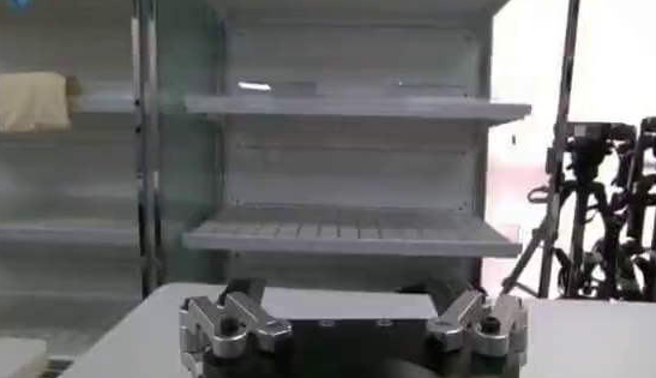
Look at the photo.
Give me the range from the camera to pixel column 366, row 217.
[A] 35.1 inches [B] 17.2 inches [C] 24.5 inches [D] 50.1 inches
[D]
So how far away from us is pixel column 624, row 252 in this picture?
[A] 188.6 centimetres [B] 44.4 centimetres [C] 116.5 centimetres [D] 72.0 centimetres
[C]
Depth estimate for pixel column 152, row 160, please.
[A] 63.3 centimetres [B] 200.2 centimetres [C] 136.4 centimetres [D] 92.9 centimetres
[D]
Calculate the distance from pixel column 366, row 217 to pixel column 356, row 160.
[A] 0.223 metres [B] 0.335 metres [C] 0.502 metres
[A]
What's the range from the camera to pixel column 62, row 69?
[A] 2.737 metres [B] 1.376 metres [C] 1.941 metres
[B]
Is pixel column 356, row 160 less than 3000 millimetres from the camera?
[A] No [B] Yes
[B]
